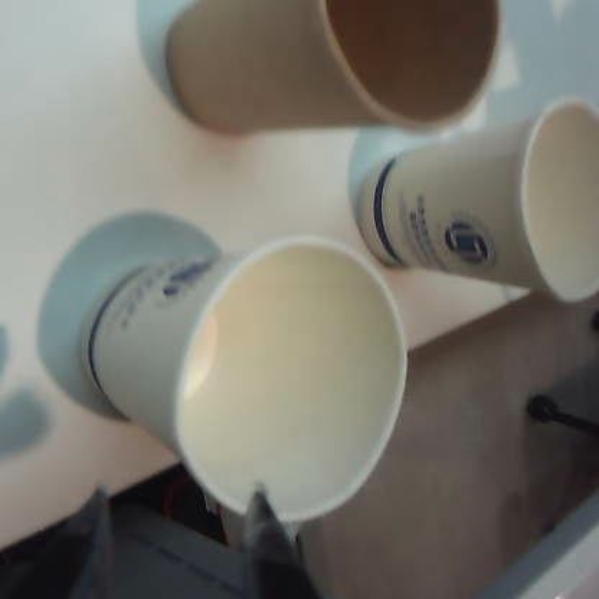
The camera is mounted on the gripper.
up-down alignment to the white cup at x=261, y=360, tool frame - Down 6 cm.
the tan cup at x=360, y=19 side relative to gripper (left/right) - Right.
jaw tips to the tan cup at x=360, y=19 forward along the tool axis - 16 cm.
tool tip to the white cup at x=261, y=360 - 13 cm.
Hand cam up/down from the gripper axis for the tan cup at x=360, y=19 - Up.
